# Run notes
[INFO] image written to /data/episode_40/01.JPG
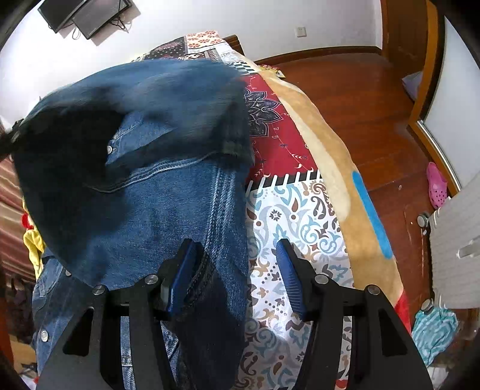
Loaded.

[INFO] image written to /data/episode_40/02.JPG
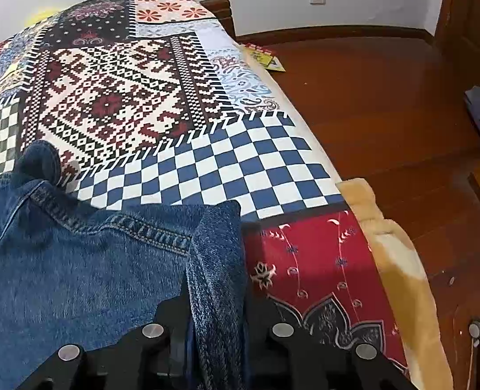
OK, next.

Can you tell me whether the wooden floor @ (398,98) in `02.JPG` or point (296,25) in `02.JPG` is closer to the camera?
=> the wooden floor @ (398,98) in `02.JPG`
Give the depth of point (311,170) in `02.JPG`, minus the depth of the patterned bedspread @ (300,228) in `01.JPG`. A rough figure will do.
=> 2 inches
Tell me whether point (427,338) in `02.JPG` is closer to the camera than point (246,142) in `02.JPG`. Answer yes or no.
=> yes
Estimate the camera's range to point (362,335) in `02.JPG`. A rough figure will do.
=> 4 inches
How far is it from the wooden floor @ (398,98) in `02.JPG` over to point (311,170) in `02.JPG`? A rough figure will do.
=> 44 inches
